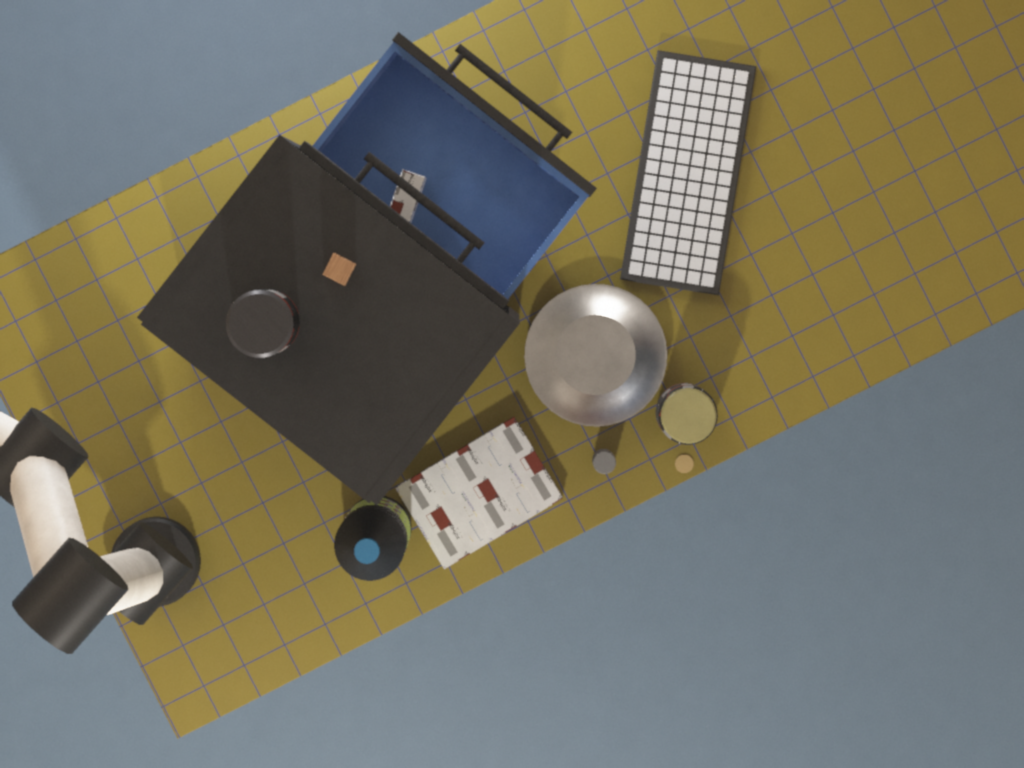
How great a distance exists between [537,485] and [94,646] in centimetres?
100.5

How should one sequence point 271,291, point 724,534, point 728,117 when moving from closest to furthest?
point 271,291 < point 728,117 < point 724,534

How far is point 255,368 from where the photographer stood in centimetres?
347.1

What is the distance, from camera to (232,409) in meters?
4.012

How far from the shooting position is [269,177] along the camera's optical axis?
3462 mm

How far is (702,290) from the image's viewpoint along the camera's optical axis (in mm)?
3991

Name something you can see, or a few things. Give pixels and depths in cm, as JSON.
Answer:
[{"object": "can", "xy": [262, 323], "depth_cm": 335.9}, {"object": "bottle", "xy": [373, 539], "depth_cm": 372.3}]

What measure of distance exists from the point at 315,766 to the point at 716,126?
129.4 centimetres

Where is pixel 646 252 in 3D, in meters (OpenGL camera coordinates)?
(0.175, 0.171, -3.989)

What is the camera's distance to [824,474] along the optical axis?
467.7 centimetres

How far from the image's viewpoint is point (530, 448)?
398.8cm

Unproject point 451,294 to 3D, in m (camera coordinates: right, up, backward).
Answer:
(-0.068, 0.101, -3.468)

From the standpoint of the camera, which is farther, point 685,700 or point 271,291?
point 685,700

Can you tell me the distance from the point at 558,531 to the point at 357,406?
617 mm

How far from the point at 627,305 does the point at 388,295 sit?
1.958 ft

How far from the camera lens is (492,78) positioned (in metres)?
3.617

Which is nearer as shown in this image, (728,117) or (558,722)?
(728,117)

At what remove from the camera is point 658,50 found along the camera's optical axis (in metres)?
3.980
